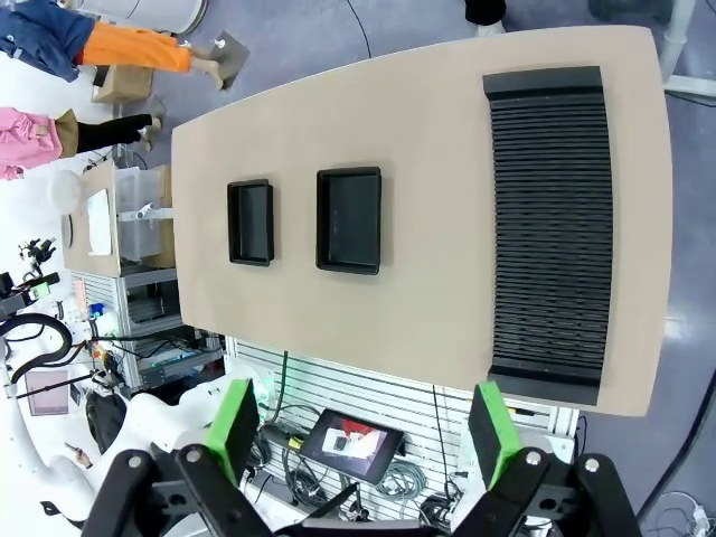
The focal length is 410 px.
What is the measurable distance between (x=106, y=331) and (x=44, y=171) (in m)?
1.867

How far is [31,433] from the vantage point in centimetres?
221.7

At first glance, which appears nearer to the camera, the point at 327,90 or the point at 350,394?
the point at 327,90

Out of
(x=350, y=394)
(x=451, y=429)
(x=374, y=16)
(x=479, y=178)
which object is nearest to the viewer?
(x=479, y=178)

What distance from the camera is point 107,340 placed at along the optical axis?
5.896 ft

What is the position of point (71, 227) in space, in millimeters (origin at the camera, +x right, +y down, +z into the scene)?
(-1884, -350, 2158)

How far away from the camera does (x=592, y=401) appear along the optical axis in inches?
19.59

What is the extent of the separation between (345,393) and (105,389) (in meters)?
1.719

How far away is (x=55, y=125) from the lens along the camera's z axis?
1.978m

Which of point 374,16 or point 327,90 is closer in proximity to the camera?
point 327,90

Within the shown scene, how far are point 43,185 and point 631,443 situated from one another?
4172 mm

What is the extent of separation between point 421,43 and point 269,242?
119.2cm

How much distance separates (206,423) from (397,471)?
20.86 inches

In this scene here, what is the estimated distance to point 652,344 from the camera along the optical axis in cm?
47.3

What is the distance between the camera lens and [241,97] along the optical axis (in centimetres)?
209.5

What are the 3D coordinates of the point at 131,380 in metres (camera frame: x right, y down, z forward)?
(-1.223, 0.547, 1.897)

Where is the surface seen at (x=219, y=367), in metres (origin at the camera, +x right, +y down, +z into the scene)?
(-0.931, 0.595, 2.587)

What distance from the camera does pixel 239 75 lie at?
82.07 inches

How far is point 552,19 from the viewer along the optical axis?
1146 millimetres

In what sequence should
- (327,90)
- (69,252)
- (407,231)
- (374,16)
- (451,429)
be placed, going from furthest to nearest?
(69,252)
(374,16)
(451,429)
(327,90)
(407,231)

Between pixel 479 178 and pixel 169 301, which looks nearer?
pixel 479 178

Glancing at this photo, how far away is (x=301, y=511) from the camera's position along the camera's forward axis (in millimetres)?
1154

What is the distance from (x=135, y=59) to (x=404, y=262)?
199.3 centimetres
